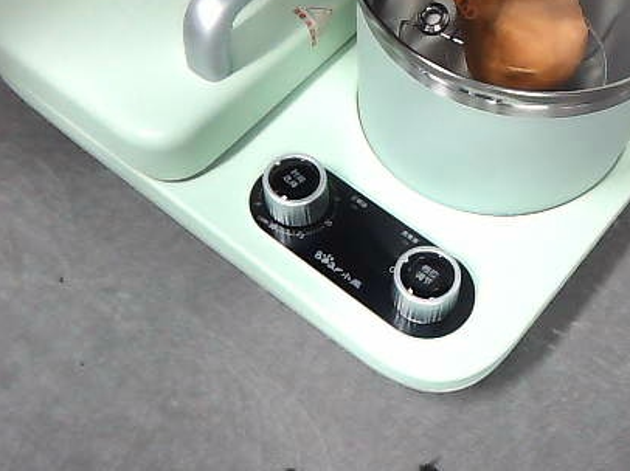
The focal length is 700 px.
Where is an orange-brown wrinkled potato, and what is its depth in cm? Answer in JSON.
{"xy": [522, 17], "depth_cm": 32.1}
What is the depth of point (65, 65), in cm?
36.6
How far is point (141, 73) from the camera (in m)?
0.36
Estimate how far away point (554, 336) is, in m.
0.40
